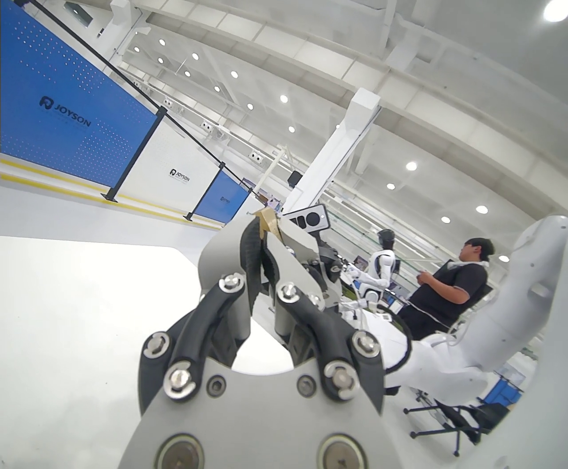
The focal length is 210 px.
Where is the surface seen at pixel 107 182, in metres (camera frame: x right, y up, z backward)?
(-1.653, 0.557, -2.111)

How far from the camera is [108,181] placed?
6.890 ft

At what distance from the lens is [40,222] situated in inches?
48.16

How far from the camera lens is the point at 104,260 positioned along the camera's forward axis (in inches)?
18.06

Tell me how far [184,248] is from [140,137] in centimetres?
122.4

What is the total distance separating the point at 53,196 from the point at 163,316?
1840mm

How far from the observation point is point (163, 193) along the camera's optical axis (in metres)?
2.814

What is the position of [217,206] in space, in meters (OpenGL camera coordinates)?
(-0.974, 0.585, -4.044)

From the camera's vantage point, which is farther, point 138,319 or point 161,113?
point 161,113

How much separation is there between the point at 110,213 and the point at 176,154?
1085 millimetres

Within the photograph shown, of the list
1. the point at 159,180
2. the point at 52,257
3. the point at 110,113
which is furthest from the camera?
the point at 159,180

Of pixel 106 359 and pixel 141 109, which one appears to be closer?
pixel 106 359

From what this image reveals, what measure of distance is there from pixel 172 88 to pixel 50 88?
7.513 meters

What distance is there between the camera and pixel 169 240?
2.316 m

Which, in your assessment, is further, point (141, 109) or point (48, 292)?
point (141, 109)

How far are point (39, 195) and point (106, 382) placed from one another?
1.891 metres

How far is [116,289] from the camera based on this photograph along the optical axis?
41.3 cm

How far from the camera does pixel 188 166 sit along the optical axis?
2865 mm

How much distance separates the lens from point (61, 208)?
4.839 feet

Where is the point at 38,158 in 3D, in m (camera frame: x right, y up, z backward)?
(-1.787, 0.612, -1.503)

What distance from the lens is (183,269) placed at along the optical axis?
0.664 m

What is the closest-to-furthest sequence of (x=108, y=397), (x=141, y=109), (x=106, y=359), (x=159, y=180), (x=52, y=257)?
(x=108, y=397), (x=106, y=359), (x=52, y=257), (x=141, y=109), (x=159, y=180)

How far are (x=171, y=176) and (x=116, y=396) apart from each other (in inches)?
113.85
